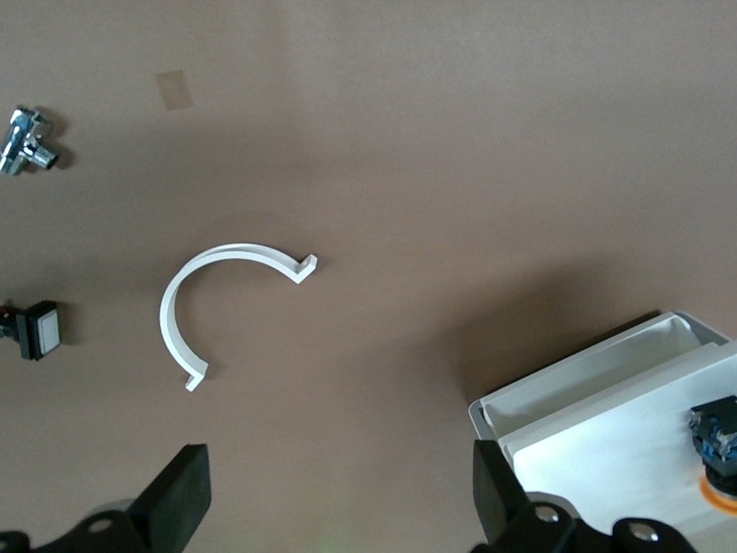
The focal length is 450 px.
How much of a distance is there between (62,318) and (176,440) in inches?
7.38

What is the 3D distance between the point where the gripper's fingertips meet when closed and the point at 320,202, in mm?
303

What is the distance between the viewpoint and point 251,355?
489 millimetres

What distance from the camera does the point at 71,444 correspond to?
0.508 meters

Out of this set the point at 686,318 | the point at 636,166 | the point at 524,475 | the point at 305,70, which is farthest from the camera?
the point at 686,318

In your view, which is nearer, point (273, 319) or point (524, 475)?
point (524, 475)

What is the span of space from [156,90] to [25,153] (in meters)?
0.120

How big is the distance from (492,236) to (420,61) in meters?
0.184

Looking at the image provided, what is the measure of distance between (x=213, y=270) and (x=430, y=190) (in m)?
0.229

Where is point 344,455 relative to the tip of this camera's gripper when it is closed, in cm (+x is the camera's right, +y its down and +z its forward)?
(-2.4, 15.8, 39.8)

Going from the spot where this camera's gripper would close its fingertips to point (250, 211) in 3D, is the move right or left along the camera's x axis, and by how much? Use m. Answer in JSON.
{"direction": "left", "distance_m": 0.106}

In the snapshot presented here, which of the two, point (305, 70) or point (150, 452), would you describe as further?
point (150, 452)

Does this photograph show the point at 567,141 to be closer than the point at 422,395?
Yes

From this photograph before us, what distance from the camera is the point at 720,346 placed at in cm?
46.1

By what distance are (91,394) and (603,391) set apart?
1.813ft

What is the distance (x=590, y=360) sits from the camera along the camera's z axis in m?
0.520

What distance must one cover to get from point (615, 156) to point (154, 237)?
1.515 feet

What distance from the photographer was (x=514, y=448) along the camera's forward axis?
449mm

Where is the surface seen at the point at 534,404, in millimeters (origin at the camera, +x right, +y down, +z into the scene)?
(195, 147, 531)

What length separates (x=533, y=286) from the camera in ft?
1.626

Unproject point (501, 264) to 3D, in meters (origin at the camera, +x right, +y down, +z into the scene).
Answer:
(0.139, -0.018, 0.480)

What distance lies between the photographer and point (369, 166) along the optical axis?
423 mm

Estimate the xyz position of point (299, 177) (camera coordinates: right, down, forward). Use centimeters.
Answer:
(-6.8, -9.7, 41.9)

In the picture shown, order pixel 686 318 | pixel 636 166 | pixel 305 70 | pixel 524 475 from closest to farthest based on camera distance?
pixel 305 70, pixel 524 475, pixel 636 166, pixel 686 318

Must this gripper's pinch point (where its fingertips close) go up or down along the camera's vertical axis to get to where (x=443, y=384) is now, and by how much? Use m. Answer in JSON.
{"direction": "down", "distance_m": 0.061}

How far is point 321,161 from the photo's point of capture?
0.416m

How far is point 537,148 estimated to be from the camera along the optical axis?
434 millimetres
